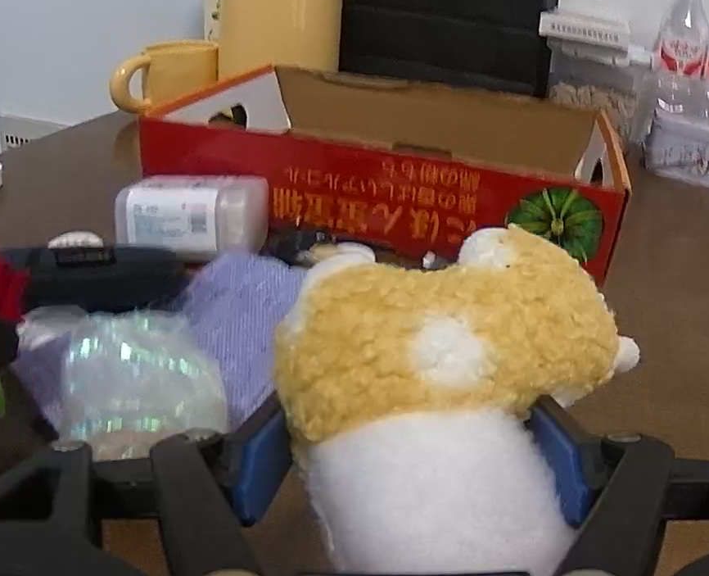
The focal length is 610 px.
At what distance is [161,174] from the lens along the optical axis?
1.364ft

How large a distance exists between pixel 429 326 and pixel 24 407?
0.697 ft

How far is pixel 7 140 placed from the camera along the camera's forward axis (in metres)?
1.29

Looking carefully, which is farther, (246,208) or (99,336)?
(246,208)

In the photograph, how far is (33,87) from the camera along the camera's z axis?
3.887ft

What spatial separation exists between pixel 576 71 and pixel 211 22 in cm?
45.5

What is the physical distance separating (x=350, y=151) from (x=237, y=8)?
35.4 centimetres

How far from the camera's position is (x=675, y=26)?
24.38 inches

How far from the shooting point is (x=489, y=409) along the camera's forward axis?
12.2cm

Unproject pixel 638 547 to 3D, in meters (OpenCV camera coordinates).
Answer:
(0.033, 0.031, 0.062)

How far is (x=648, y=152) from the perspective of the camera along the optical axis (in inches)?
23.97

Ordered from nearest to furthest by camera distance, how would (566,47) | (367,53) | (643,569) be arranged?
(643,569), (566,47), (367,53)

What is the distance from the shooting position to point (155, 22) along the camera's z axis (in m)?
0.97

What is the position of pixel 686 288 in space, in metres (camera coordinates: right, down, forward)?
(0.228, 0.002, 0.376)

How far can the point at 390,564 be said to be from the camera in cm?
10.0

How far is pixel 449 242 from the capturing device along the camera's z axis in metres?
0.37

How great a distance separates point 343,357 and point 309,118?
0.51m

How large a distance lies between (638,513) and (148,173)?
41.3 cm

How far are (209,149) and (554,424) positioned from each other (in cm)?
33.1

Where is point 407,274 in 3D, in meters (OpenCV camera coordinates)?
(0.012, -0.003, 0.139)

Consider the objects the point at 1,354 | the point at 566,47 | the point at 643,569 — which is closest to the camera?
the point at 643,569

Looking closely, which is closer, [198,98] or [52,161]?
[198,98]

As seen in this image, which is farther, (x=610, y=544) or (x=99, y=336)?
(x=99, y=336)
